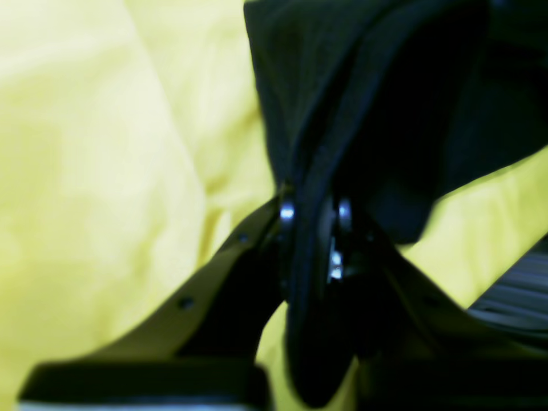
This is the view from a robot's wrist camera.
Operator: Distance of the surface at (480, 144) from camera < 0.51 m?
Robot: Yes
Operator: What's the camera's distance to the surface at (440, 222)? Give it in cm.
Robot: 25.9 cm
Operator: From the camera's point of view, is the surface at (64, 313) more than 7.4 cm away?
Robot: Yes
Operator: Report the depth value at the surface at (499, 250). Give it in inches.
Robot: 11.4 in
